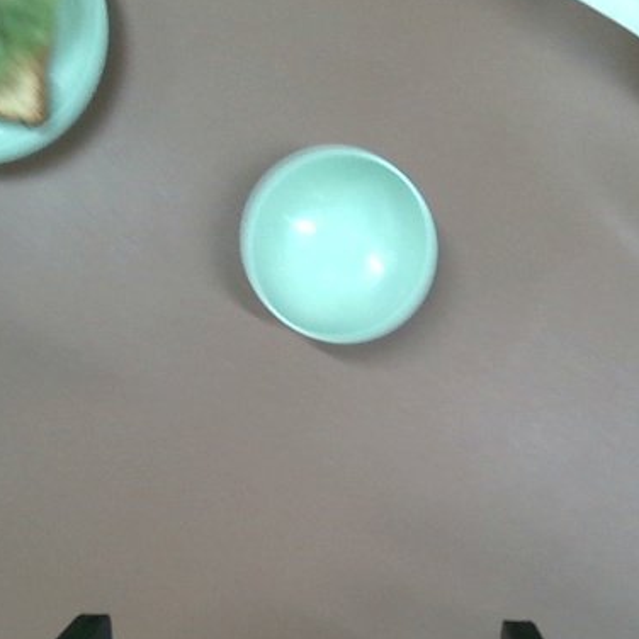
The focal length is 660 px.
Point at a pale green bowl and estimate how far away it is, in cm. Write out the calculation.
Location: (337, 228)
Edges: (339, 147), (339, 342)
Size in the image = 342 - 147 = 195 px
True size ≈ 13.7 cm
Depth = focal length · true size / size in the image = 660 · 13.7 / 195 = 46.4 cm
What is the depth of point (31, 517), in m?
0.516
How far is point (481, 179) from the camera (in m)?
0.522
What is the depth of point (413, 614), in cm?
55.2
